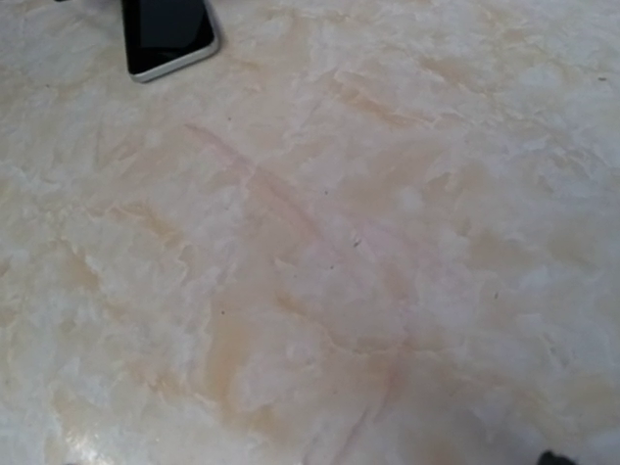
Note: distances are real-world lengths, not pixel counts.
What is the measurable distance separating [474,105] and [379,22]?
0.334 ft

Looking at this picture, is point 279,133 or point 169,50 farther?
point 169,50

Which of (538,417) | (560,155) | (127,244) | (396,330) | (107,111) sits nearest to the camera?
(538,417)

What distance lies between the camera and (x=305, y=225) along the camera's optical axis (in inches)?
10.51

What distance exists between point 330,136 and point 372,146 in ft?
0.088

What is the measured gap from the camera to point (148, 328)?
25.4 cm

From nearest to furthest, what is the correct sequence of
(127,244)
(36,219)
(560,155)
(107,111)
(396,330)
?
1. (396,330)
2. (560,155)
3. (127,244)
4. (36,219)
5. (107,111)

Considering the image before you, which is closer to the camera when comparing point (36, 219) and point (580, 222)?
point (580, 222)

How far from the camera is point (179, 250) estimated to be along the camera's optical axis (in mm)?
274

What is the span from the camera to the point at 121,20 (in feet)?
1.329

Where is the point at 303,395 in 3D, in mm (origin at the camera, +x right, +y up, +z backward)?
(-3, -75, -223)

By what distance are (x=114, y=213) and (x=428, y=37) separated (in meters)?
0.236

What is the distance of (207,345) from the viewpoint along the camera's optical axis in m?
0.244

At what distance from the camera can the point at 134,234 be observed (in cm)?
28.6

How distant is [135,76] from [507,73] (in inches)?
10.19

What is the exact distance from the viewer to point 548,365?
20.8 cm

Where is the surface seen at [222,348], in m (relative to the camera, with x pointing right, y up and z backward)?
(-0.043, -0.057, -0.242)

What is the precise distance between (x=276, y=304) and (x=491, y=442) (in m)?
0.119

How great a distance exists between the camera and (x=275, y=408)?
0.222 meters

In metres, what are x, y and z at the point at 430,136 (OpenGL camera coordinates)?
(0.069, 0.055, -0.280)

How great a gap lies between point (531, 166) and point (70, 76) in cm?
35.4

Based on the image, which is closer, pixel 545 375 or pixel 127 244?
pixel 545 375

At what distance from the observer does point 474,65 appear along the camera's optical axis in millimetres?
301
